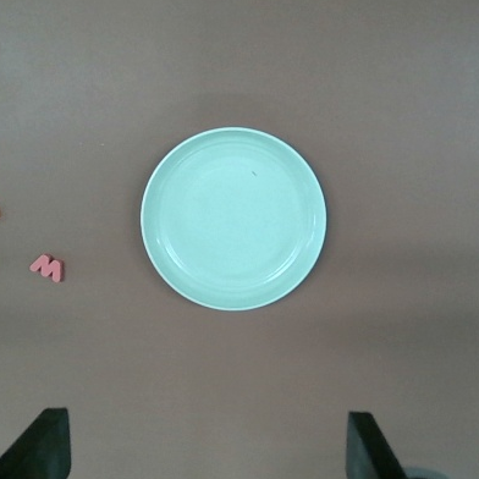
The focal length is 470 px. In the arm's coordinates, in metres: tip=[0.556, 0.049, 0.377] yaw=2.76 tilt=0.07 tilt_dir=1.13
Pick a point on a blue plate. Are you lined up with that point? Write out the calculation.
Blue plate: at (234, 218)
Going straight down, the gripper lands at: (231, 241)
Gap right in the image ≈ 0.003 m
Gap up in the image ≈ 0.027 m
Image right, in the arm's axes = (cos(yaw), sin(yaw)) = (cos(2.76), sin(2.76)) = (-0.928, 0.372)
Image up, in the arm's axes = (-sin(yaw), cos(yaw)) = (-0.372, -0.928)
Move = gap right × image right + gap up × image up = 0.003 × (-0.928, 0.372) + 0.027 × (-0.372, -0.928) = (-0.013, -0.024) m
Target = tip + move = (0.556, 0.049) + (-0.013, -0.024) = (0.543, 0.025) m
Distance to move = √((-0.013)² + (-0.024)²) = 0.027 m
Lined up (within 0.02 m)? 0.027 ≥ 0.02, so no
